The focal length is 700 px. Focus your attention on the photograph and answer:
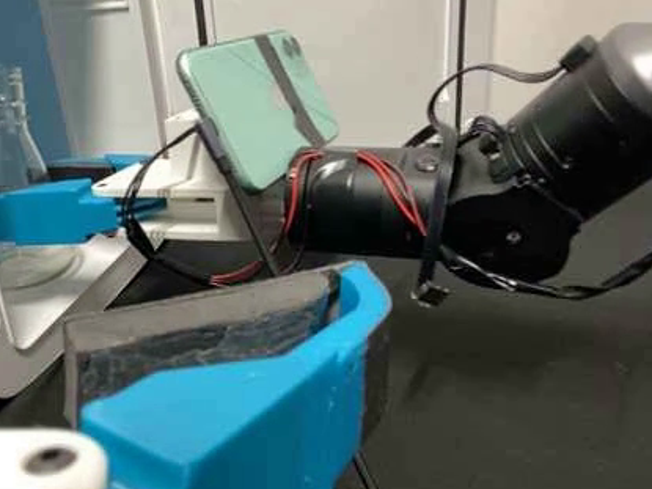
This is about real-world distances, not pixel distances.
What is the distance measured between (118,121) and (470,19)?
0.291 m

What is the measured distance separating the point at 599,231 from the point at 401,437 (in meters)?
0.272

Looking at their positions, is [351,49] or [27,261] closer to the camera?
[27,261]

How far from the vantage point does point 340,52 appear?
55.6 centimetres

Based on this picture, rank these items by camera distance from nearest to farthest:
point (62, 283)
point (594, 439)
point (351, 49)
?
point (594, 439), point (62, 283), point (351, 49)

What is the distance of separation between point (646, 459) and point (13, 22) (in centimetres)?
46.9

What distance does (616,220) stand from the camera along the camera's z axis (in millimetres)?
563

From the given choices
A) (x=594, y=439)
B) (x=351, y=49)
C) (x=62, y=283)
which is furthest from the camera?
(x=351, y=49)

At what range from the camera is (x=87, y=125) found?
1.785 feet

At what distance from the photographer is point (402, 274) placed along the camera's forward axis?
0.503 meters

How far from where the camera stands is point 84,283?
450mm

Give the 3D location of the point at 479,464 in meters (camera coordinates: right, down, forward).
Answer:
(0.071, 0.103, 0.344)

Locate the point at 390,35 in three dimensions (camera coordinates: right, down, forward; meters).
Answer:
(0.051, -0.166, 0.560)

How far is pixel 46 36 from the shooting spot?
514 mm

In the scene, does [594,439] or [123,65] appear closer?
[594,439]

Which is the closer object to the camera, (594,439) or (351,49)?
(594,439)

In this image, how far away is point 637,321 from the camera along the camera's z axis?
0.444 m

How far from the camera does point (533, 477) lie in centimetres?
33.8

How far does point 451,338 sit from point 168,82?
0.285m

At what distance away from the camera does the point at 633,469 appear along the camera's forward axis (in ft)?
1.119

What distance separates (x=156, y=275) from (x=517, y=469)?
28.4 cm

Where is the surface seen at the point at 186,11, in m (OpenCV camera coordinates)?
(-0.104, -0.174, 0.512)

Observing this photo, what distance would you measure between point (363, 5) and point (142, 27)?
0.172 m
